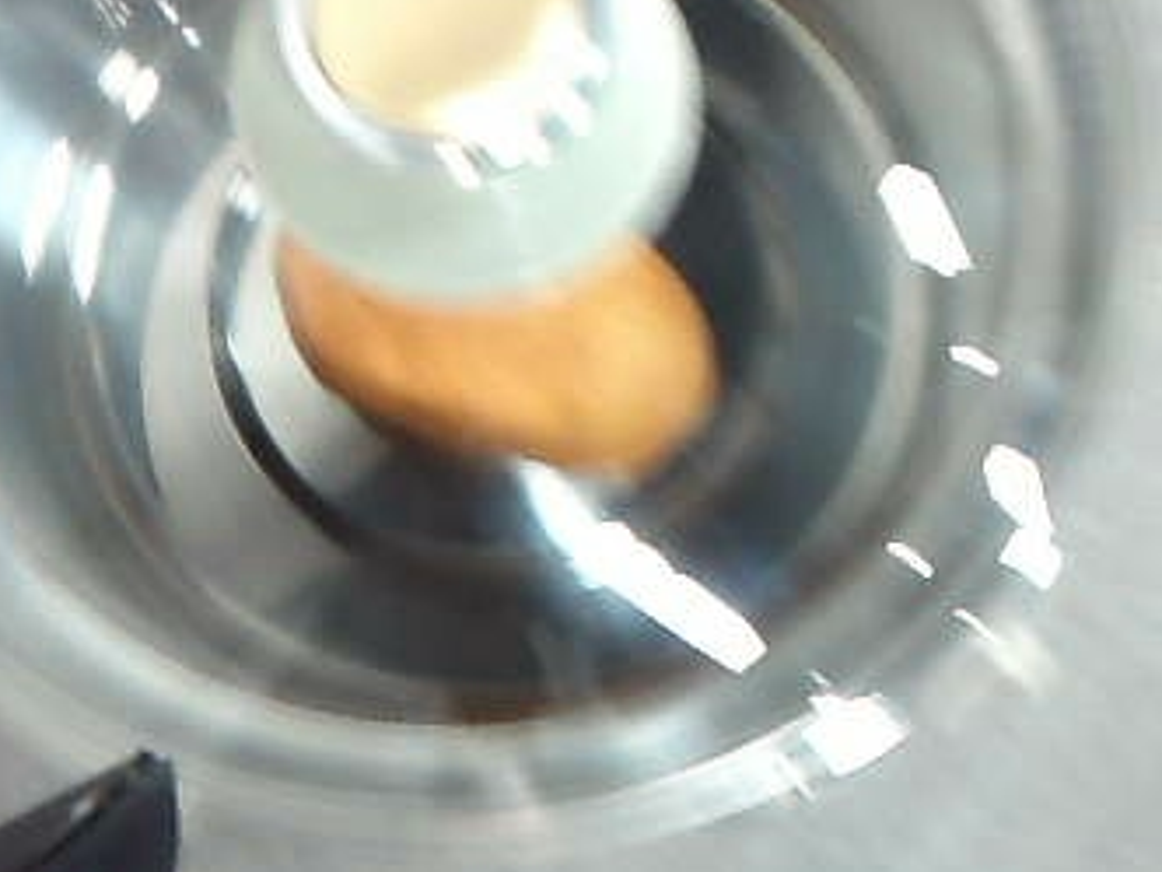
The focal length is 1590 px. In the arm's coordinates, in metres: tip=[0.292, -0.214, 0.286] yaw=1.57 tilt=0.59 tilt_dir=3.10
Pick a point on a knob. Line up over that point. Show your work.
Knob: pixel (467, 68)
Spot straight below the gripper: (695, 823)
Offset right in the image ≈ -0.032 m
Offset up in the image ≈ 0.104 m
Image right, in the arm's axes = (cos(yaw), sin(yaw)) = (cos(1.57), sin(1.57)) = (0.001, 1.000)
Image up, in the arm's axes = (-sin(yaw), cos(yaw)) = (-1.000, 0.001)
Move = offset right · image right + offset up · image up = -0.032 · (0.001, 1.000) + 0.104 · (-1.000, 0.001) = (-0.104, -0.032) m
Goal = tip + move = (0.292, -0.214) + (-0.104, -0.032) = (0.188, -0.246) m
Length of the move = √((-0.104)² + (-0.032)²) = 0.109 m
Lined up before the move (within 0.02 m)? 0.109 ≥ 0.02, so no
